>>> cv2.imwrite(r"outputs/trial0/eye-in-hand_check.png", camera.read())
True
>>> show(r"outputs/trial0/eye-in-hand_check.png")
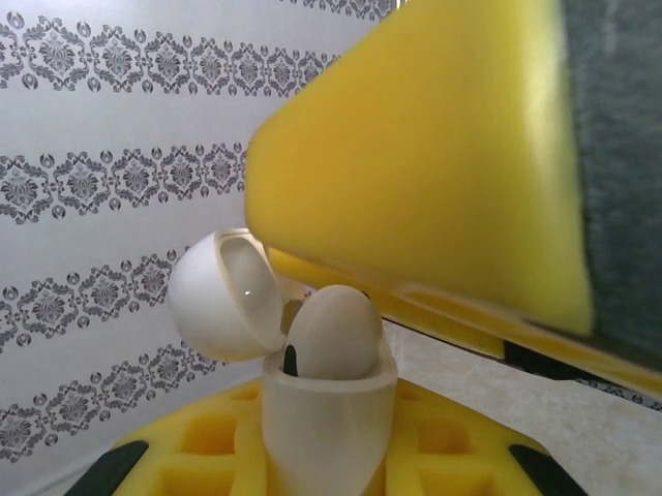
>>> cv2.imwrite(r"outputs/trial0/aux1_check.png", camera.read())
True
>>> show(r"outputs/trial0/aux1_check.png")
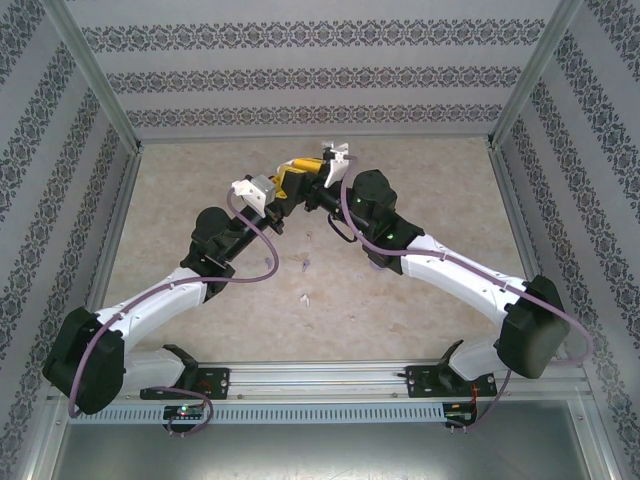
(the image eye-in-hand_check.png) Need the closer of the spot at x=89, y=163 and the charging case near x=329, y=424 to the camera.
The charging case near x=329, y=424

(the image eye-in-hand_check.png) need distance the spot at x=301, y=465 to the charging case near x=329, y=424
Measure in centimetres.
0.8 cm

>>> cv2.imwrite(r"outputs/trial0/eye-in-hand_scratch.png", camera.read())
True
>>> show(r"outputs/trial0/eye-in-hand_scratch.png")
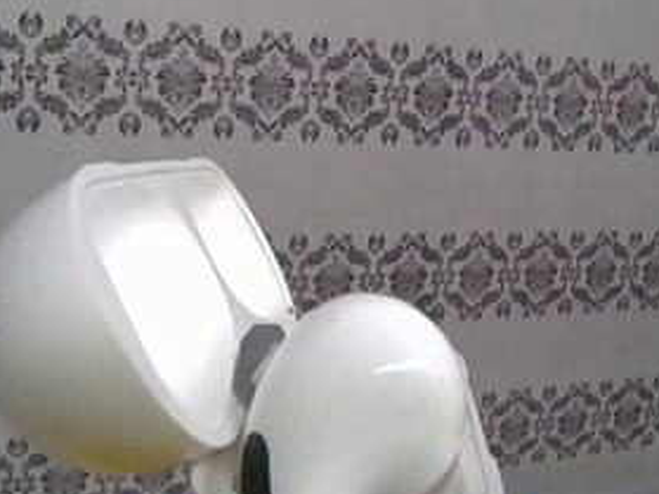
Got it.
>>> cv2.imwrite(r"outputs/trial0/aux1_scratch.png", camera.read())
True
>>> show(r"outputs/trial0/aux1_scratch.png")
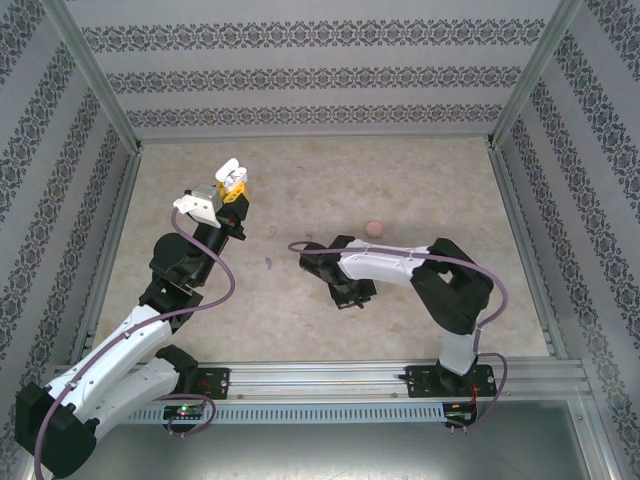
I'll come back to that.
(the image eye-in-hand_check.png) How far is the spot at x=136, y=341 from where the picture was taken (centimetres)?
53.4 cm

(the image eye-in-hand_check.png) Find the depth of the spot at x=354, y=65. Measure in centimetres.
4.1 cm

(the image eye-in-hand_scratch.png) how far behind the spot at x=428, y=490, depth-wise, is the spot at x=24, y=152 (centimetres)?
47.8 cm

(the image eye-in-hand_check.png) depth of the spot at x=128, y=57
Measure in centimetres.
46.9 cm

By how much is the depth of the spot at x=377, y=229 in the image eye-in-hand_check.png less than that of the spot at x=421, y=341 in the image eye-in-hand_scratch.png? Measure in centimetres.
3.4 cm

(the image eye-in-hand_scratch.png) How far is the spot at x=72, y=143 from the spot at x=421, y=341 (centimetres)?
51.7 cm

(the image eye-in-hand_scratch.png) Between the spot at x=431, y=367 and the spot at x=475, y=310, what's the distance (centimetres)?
65.4 cm

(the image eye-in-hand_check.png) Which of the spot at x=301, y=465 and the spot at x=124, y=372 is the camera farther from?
The spot at x=124, y=372

